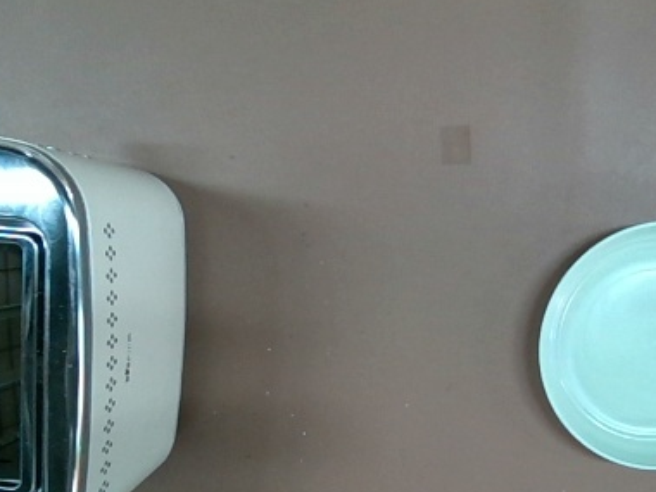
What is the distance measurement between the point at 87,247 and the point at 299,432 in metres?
0.249

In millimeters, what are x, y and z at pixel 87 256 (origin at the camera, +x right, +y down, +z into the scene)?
(-131, 7, 386)

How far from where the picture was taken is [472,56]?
529 mm

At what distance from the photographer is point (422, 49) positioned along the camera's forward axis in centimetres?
53.4

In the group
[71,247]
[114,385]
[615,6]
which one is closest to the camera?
[71,247]

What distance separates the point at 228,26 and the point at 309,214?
0.517 ft

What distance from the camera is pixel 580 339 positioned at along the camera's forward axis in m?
0.511

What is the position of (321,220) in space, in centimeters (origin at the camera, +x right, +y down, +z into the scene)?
(-0.4, -2.0, 54.6)

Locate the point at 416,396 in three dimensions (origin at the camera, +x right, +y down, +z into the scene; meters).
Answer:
(0.073, 0.124, 0.538)

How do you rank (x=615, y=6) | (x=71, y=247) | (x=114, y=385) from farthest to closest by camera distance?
(x=615, y=6), (x=114, y=385), (x=71, y=247)

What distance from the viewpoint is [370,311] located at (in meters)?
0.542

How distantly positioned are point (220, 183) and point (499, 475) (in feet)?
1.086

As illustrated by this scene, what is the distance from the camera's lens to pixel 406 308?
1.767ft

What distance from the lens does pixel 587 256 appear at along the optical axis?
0.502m

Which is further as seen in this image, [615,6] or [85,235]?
[615,6]

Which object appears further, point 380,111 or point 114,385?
point 380,111

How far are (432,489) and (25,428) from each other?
0.314 m

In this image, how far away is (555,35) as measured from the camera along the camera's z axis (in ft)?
1.711

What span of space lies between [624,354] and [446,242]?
0.557 feet

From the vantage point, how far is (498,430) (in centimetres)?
53.1

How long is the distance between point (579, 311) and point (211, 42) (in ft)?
1.174

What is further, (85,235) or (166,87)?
(166,87)

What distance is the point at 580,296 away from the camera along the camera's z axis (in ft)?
1.667
